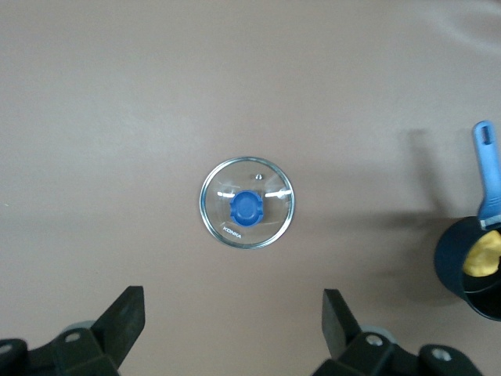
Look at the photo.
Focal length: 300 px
**Question:** How far ahead of your fingertips is the lid near column 248, row 203, counting only the way the gripper faces? A rough figure will do. Reply in plain English.
**Answer:** Depth-wise, along the approach, the lid near column 248, row 203 lies in front of the fingers by 13 inches.

**Question:** As the gripper's camera sees it, which way, up or down, to aim at the lid near column 248, row 203? Reply in plain English.
**Answer:** In the camera picture, the vertical way to aim at the lid near column 248, row 203 is up.

